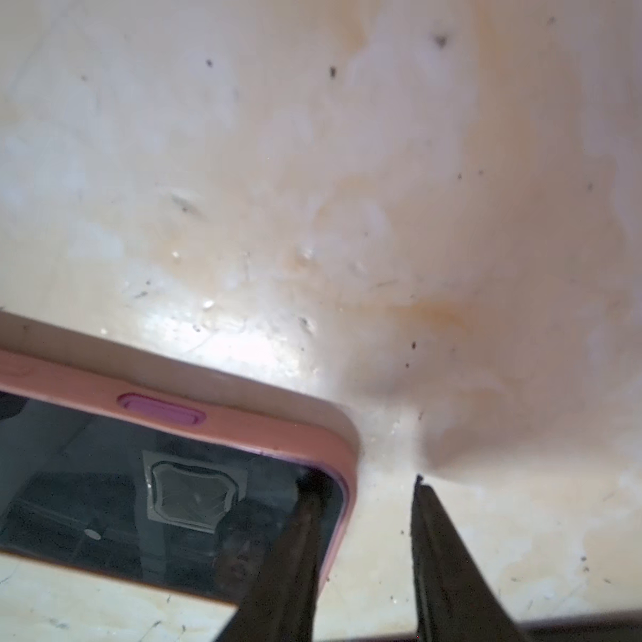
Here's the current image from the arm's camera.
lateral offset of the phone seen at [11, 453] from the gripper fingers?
Probably 93 mm left.
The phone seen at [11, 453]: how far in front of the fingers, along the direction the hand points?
Around 9 mm forward.
